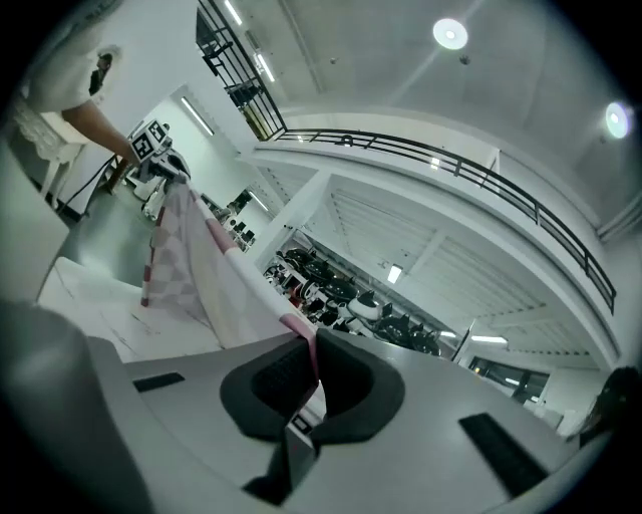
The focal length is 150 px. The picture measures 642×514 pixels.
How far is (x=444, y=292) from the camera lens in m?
2.676

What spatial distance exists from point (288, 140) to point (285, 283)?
11.282ft

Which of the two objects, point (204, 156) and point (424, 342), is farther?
point (204, 156)

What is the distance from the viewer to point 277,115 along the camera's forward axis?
2975 millimetres

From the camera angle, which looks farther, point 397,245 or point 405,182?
point 397,245

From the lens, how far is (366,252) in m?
4.078

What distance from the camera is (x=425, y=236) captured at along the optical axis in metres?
1.893

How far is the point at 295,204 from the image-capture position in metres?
1.736

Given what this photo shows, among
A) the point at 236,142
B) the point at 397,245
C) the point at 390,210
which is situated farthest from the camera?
the point at 236,142

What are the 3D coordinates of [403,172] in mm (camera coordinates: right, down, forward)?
(906, -864, 1382)

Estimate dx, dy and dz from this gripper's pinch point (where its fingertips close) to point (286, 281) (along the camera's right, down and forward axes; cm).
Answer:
(-45.5, 35.3, 204.7)

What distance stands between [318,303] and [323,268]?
2.016 feet

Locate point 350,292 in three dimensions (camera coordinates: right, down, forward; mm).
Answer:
(305, 371, 1398)

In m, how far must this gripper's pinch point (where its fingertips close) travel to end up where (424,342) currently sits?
1.446

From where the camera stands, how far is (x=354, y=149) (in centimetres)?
170.0

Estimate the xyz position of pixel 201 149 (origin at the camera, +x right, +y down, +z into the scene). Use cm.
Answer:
(-318.0, -283.5, 303.0)

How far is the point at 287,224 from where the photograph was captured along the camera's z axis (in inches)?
66.38

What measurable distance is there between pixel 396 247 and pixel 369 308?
1.979m

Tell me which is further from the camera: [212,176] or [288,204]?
[212,176]

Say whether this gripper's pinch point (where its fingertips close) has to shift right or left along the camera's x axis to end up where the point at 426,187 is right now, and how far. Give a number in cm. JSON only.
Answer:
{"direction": "right", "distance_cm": 110.4}

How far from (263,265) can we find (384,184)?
1.612 metres

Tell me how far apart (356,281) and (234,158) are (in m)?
4.876

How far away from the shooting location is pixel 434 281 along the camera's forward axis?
267.4cm

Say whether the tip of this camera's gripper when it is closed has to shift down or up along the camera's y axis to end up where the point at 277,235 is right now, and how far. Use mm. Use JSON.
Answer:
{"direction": "up", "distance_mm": 254}

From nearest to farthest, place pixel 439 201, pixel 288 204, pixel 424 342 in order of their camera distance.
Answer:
pixel 424 342
pixel 439 201
pixel 288 204

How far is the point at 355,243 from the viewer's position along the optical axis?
4119 millimetres

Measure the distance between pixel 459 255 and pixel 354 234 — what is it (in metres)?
2.312
